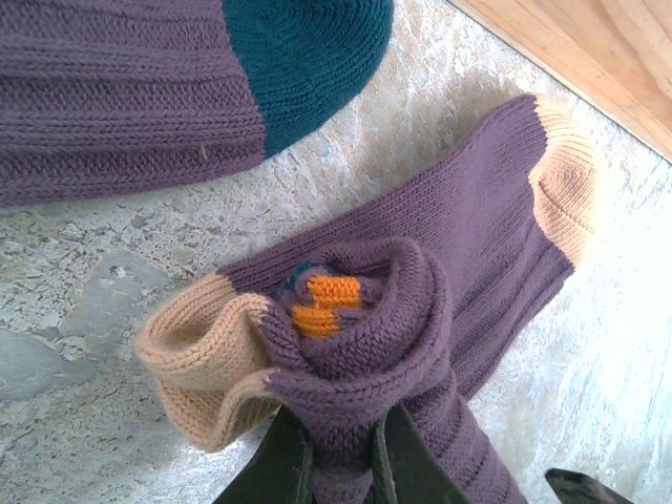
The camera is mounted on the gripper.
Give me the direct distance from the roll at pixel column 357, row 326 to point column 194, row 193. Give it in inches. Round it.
About 2in
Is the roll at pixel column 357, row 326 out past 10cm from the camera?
No
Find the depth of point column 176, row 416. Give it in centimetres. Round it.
About 9cm
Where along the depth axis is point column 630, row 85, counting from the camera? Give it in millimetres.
About 167mm
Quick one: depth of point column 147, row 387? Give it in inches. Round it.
About 4in
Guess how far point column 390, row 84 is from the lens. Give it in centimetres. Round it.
About 13cm
